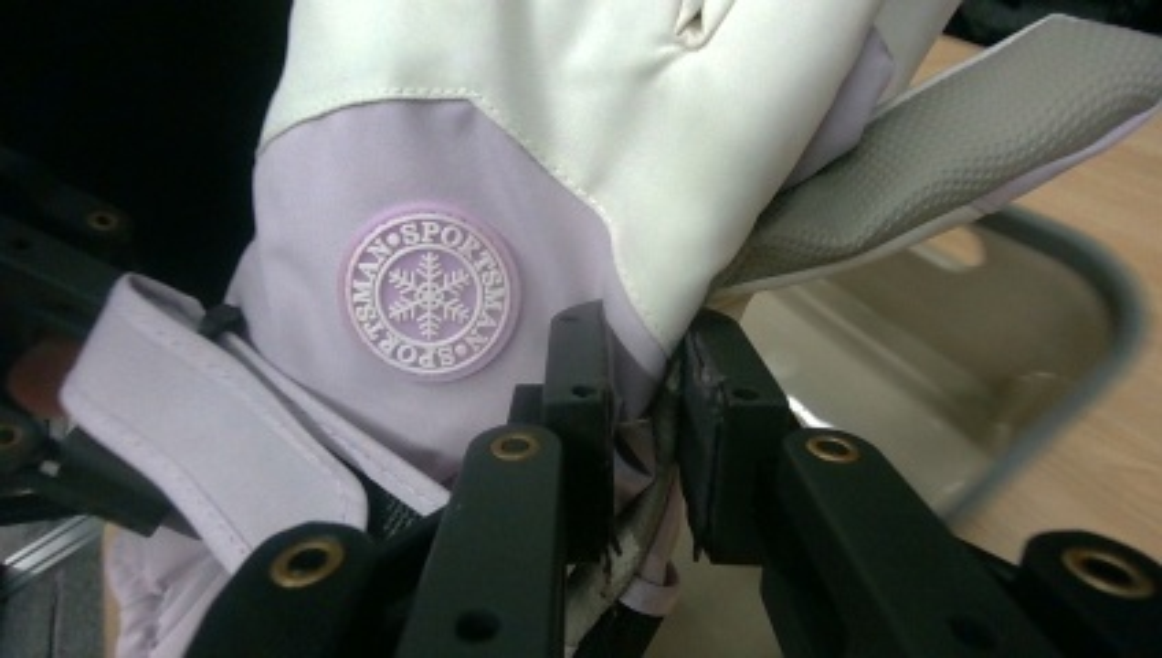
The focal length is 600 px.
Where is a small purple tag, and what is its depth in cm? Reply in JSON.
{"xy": [428, 278], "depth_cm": 10.4}
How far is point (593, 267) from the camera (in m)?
0.106
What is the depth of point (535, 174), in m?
0.104
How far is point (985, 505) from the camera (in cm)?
22.1
